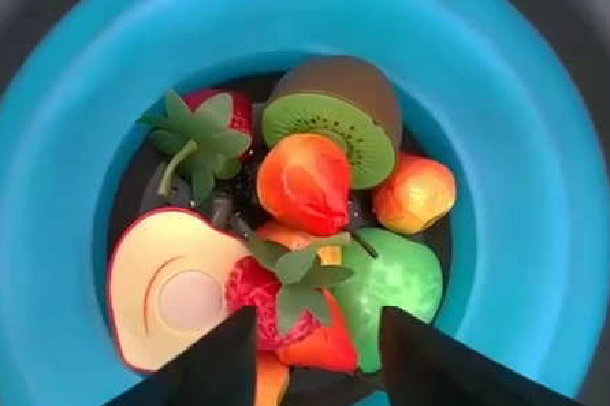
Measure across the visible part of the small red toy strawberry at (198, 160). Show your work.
Actual size ≈ 3.7 cm
Opposite edges: (195, 92), (200, 203)
Size in pixels = √((200 − 195)² + (203 − 92)²) = 111 px
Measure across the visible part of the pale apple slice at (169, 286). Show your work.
Actual size ≈ 5.7 cm
Opposite edges: (141, 371), (194, 213)
Size in pixels = √((194 − 141)² + (371 − 213)²) = 167 px
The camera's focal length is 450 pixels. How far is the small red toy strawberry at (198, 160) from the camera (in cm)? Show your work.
Depth = focal length × actual size / size in pixels = 450 × 3.7 / 111 = 15.0 cm
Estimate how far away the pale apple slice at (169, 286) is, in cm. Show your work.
Depth = focal length × actual size / size in pixels = 450 × 5.7 / 167 = 15.4 cm
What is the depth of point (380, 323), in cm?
10.3
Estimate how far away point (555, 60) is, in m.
0.130
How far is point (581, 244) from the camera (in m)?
0.143
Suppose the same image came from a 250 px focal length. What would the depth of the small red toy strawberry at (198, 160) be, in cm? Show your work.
Depth = focal length × actual size / size in pixels = 250 × 3.7 / 111 = 8.3 cm
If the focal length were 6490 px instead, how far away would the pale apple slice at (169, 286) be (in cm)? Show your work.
Depth = focal length × actual size / size in pixels = 6490 × 5.7 / 167 = 221.5 cm
